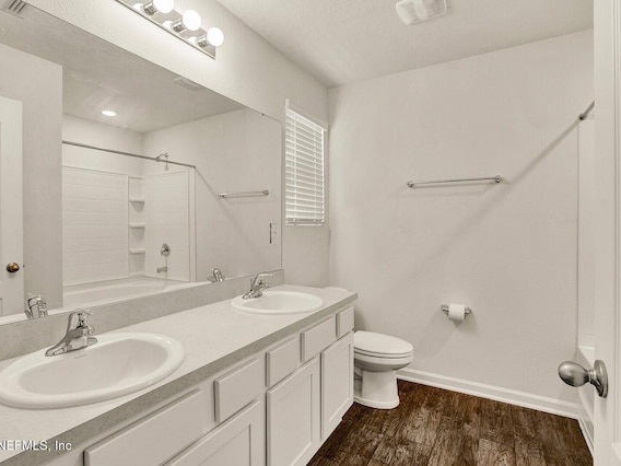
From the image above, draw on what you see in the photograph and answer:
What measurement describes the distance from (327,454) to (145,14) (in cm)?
232

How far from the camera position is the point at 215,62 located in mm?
1877

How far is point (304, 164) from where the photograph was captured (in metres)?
2.67

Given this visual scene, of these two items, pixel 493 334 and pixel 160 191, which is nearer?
pixel 160 191

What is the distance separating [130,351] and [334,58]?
228 centimetres

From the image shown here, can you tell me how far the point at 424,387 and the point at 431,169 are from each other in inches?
64.7

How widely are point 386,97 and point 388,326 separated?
1.84 meters

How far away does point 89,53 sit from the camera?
1326 mm

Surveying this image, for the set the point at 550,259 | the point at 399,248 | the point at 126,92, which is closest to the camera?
the point at 126,92

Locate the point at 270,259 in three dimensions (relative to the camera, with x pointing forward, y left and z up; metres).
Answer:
(2.31, 0.27, -0.18)

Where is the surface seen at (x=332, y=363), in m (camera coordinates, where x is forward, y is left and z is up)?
(1.87, -0.12, -0.71)

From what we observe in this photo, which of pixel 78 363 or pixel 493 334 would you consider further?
pixel 493 334

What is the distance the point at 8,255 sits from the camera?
1093 mm

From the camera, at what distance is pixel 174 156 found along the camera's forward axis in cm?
164

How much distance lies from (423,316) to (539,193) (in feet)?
3.82

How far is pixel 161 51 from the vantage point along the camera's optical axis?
1.59m

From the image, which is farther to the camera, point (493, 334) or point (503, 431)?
point (493, 334)

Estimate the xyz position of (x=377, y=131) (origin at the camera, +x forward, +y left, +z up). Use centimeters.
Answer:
(281, -55, 82)

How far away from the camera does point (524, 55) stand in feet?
7.64

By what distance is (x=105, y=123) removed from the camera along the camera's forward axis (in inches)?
54.7

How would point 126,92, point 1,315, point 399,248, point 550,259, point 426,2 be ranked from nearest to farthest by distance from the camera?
1. point 1,315
2. point 126,92
3. point 426,2
4. point 550,259
5. point 399,248

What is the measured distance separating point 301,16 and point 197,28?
2.13 feet

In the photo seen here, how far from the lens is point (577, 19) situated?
204 cm
